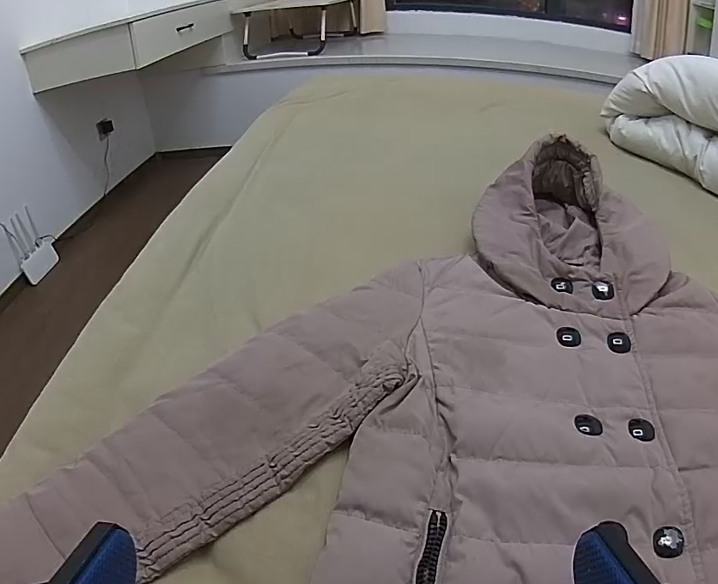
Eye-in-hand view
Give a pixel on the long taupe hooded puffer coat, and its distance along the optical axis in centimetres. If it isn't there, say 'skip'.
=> column 551, row 462, 35 cm
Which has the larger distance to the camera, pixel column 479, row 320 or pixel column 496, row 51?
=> pixel column 496, row 51
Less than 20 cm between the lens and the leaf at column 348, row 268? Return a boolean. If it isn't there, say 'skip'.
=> skip
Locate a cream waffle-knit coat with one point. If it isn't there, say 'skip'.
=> skip
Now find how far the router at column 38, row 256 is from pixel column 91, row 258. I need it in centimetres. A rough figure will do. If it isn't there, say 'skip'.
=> 20
